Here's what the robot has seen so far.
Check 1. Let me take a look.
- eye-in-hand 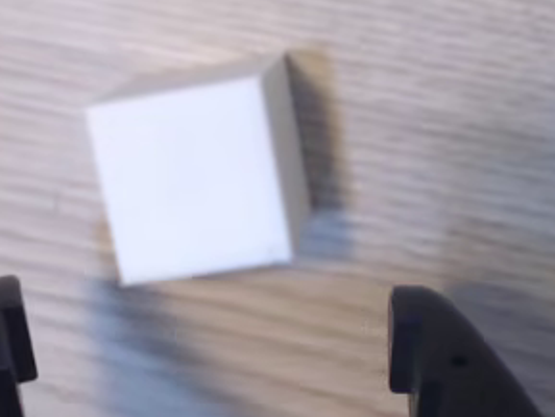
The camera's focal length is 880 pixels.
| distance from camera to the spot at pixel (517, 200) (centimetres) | 13.6 |
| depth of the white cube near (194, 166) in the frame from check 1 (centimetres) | 11.8 |
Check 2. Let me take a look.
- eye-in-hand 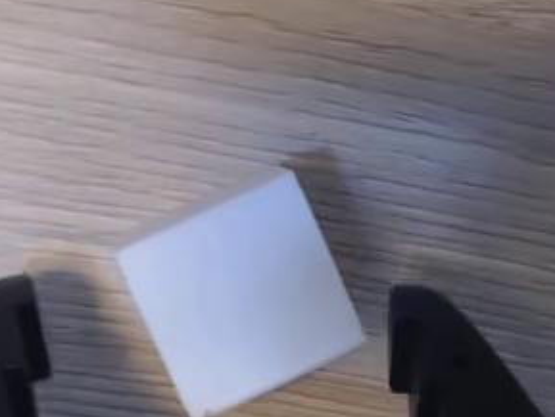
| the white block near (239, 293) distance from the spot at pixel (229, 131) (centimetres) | 2.8 |
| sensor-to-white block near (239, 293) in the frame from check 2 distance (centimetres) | 11.4 |
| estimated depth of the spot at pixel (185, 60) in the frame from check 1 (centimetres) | 14.0 |
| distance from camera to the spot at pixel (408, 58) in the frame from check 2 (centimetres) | 13.2 |
